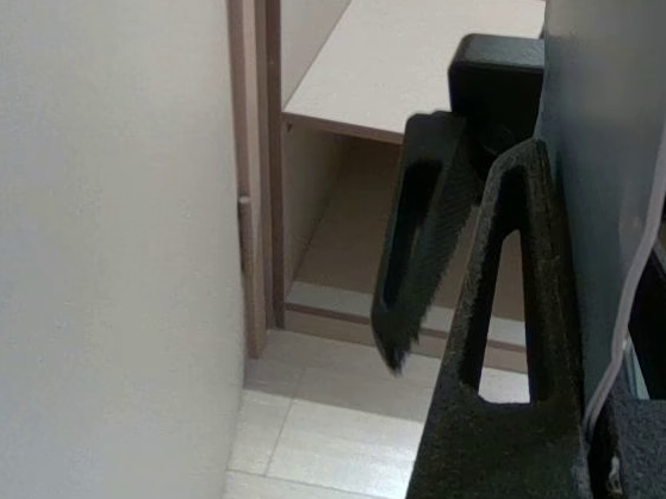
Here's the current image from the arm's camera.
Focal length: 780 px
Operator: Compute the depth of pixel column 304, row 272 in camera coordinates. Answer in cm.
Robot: About 125.4 cm.
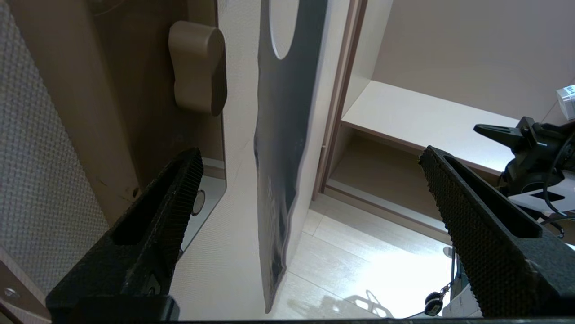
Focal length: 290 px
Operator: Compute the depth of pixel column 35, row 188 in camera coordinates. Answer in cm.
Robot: About 9.7 cm.
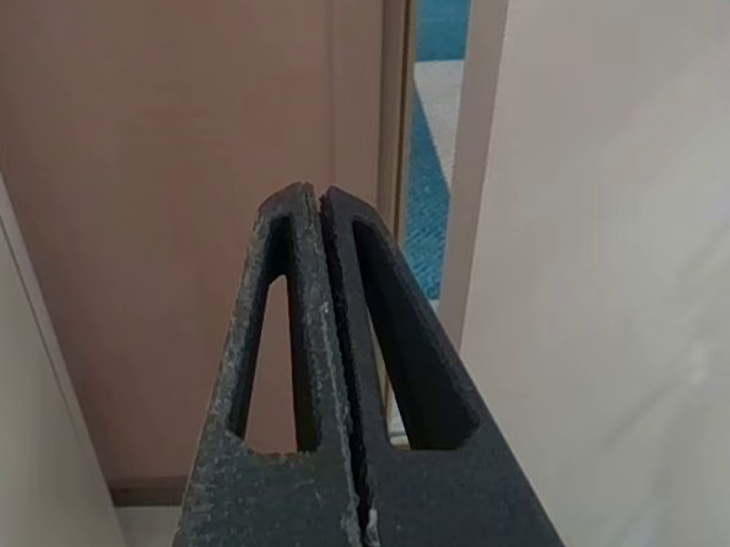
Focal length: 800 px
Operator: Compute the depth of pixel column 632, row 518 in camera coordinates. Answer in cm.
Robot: About 80.4 cm.
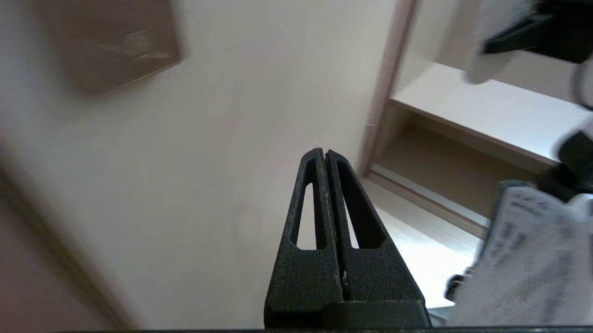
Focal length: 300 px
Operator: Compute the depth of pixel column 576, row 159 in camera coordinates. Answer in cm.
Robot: About 49.0 cm.
